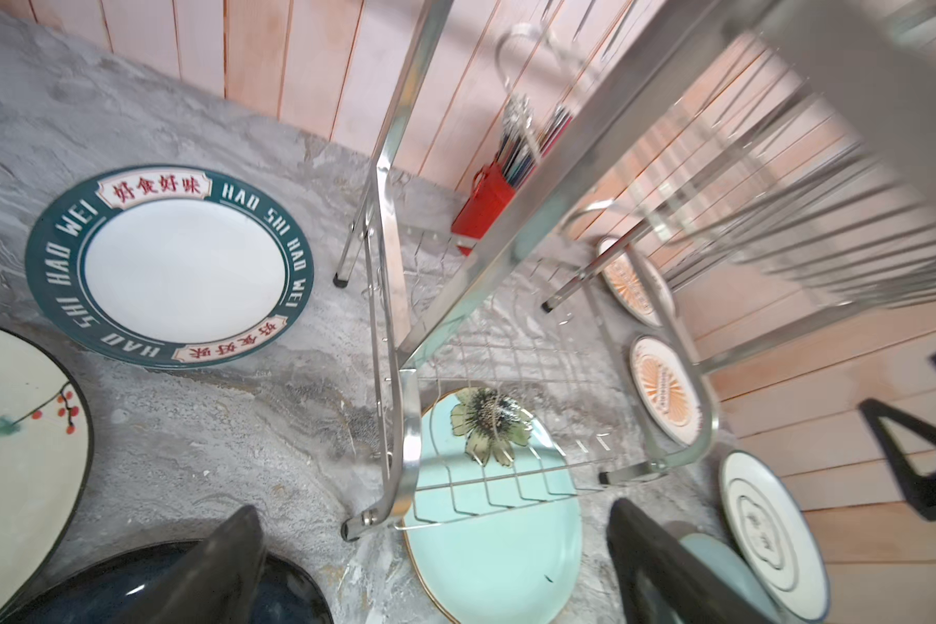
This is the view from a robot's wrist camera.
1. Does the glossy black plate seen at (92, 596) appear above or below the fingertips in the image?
Below
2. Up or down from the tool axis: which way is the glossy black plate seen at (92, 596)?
Down
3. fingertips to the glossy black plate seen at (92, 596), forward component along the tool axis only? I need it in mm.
~53 mm
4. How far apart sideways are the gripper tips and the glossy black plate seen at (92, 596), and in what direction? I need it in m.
0.194 m left
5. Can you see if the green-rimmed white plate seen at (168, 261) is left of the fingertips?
Yes
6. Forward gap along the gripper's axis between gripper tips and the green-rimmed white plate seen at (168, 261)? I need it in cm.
~24.6 cm
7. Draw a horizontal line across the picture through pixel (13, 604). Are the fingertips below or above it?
Above
